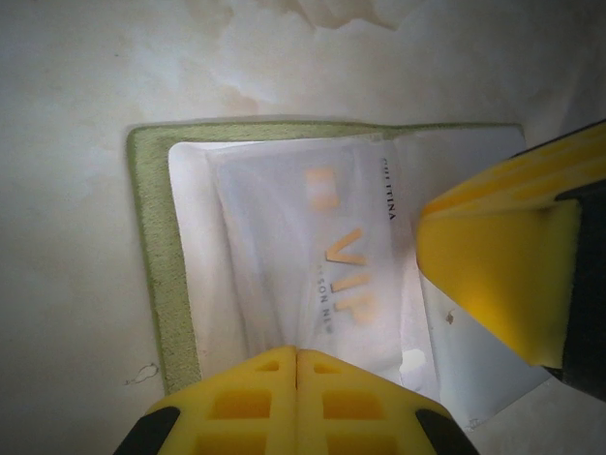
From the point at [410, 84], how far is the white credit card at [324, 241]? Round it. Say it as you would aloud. seven centimetres
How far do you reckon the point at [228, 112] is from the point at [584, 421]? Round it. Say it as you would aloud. twenty-one centimetres
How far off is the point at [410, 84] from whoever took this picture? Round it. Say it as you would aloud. fourteen centimetres
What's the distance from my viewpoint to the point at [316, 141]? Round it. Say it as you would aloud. eleven centimetres
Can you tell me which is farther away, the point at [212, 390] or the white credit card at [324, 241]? the white credit card at [324, 241]
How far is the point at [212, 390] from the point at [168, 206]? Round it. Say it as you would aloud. five centimetres
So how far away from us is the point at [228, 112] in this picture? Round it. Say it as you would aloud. ten centimetres
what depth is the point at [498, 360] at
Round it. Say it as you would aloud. fourteen centimetres
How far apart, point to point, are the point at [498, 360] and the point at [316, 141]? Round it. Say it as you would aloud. ten centimetres
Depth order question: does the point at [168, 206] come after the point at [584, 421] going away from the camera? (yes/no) no
